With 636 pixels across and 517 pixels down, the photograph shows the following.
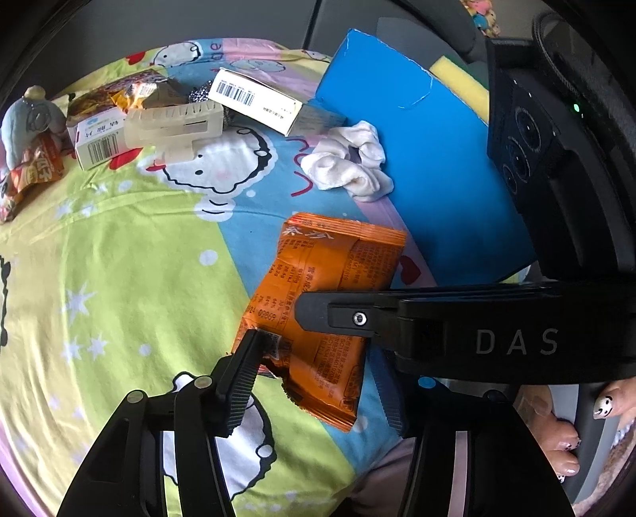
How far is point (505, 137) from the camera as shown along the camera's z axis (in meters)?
0.082

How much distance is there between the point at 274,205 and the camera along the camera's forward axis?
179 millimetres

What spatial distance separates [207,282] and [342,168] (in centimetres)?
12.9

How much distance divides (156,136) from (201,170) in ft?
0.171

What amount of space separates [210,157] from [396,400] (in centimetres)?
21.3

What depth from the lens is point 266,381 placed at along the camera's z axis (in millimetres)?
126

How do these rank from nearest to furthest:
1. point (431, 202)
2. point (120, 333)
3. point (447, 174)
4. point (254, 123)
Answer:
point (120, 333)
point (447, 174)
point (431, 202)
point (254, 123)

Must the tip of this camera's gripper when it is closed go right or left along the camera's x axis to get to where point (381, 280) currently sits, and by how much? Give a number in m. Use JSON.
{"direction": "right", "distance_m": 0.034}

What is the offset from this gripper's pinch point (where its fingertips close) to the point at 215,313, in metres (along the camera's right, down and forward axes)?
(-0.057, -0.011, 0.001)

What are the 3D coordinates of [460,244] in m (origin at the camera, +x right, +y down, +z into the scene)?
(0.121, -0.024, 0.180)

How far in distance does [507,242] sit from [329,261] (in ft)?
0.454

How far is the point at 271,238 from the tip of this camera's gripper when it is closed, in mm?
74

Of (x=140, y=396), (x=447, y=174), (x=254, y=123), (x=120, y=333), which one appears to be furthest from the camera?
(x=254, y=123)

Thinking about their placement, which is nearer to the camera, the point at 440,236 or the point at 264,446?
the point at 264,446

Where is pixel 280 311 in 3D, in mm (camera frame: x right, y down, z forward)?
(-17, 19, 117)

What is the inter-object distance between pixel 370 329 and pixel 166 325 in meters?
0.110

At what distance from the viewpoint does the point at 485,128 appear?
0.414 feet

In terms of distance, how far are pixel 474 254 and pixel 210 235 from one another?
20.0 cm

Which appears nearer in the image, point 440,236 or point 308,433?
point 308,433

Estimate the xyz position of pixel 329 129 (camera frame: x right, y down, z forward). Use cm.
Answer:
(1.4, -14.4, 21.6)

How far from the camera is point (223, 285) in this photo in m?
0.140

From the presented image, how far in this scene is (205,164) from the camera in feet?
0.575

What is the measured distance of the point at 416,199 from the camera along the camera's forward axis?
8.15 inches

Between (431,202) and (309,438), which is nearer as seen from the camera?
(309,438)

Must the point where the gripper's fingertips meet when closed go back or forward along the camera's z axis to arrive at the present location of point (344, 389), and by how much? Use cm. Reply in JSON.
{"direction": "back", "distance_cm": 2.6}

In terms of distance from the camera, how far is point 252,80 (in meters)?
0.130

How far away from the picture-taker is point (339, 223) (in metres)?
0.142
